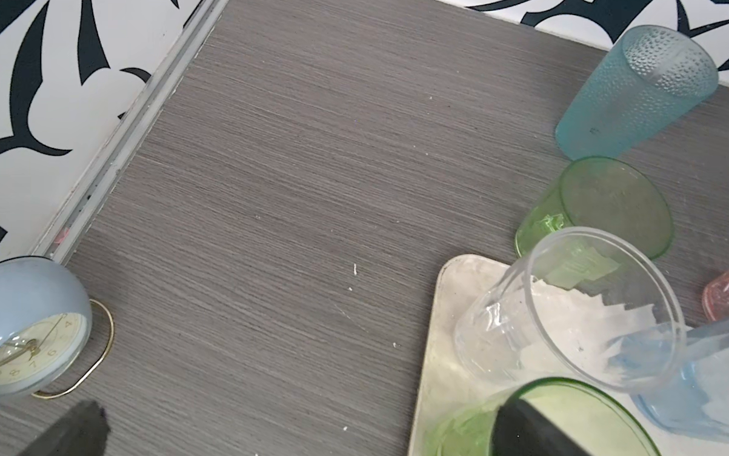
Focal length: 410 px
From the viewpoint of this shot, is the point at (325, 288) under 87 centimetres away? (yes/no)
Yes.
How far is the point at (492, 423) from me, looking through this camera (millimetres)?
Roughly 229 millimetres.
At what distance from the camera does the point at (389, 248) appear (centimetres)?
Roughly 39.0 centimetres.
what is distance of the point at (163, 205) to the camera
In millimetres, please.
Roughly 360 millimetres.
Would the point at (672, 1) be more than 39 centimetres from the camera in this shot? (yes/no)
Yes.
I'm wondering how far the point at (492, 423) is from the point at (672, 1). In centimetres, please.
Roughly 51.9 centimetres.
